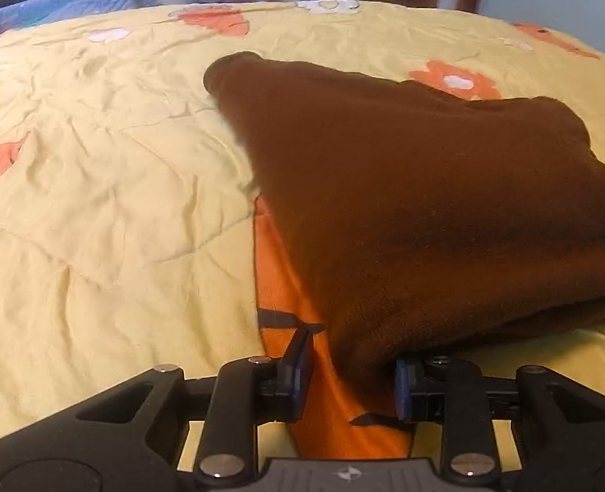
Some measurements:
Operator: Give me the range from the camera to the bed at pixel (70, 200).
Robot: 22.6 centimetres
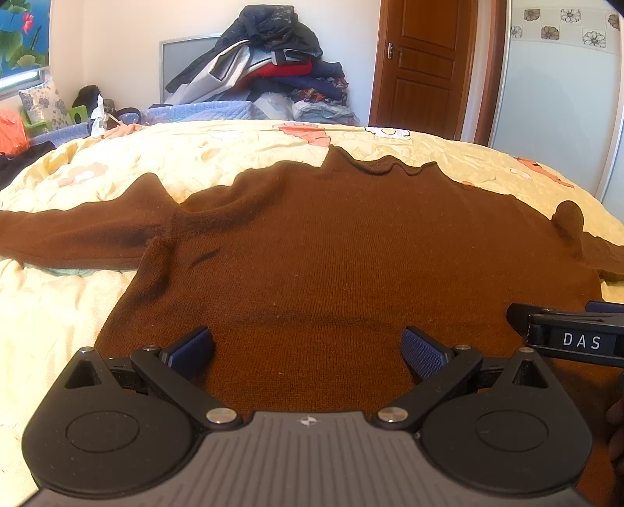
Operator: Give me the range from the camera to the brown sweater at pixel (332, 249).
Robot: 21.1 centimetres
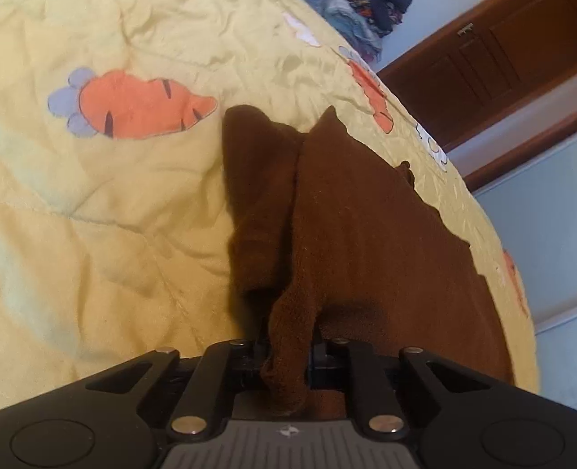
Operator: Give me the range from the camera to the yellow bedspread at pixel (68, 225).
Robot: 11.0 centimetres
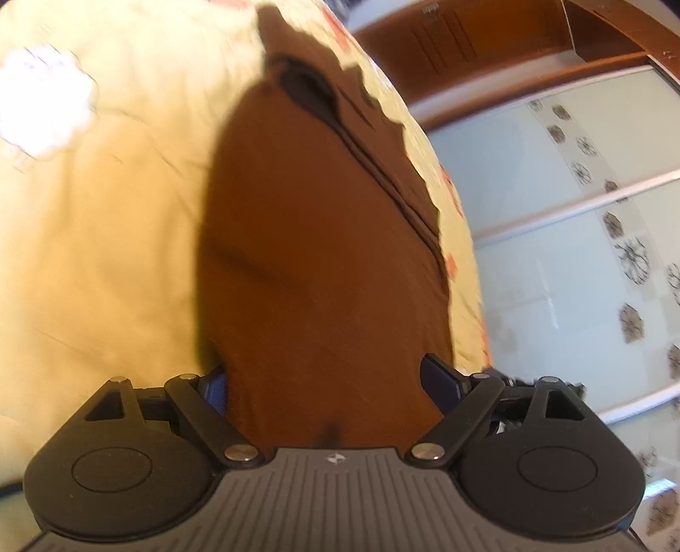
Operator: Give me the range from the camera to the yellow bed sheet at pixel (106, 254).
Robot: 10.2 centimetres
